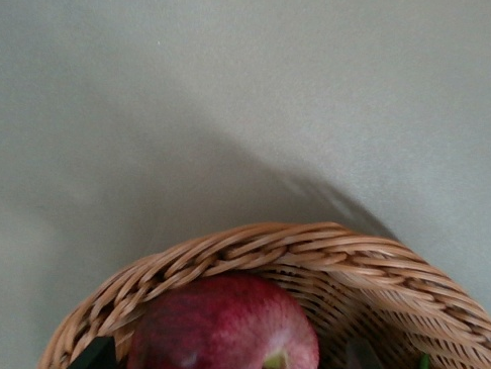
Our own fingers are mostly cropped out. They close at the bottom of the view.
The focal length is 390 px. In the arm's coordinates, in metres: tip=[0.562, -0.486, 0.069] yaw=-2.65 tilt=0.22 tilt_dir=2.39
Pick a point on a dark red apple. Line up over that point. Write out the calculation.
Dark red apple: pixel (222, 365)
Spot straight below the gripper: (231, 360)
Gap right in the picture ≈ -0.002 m
Gap up in the picture ≈ 0.015 m
Picture right, in the arm's axes = (cos(yaw), sin(yaw)) = (cos(-2.65), sin(-2.65)) = (-0.882, -0.472)
Picture up, in the arm's axes = (-sin(yaw), cos(yaw)) = (0.472, -0.882)
Move = gap right × picture right + gap up × picture up = -0.002 × (-0.882, -0.472) + 0.015 × (0.472, -0.882) = (0.009, -0.012) m
New position = tip + move = (0.562, -0.486) + (0.009, -0.012) = (0.571, -0.498) m
Length of the move = √(0.009² + (-0.012)²) = 0.015 m
Already lined up (within 0.02 m)? 0.015 < 0.02, so yes
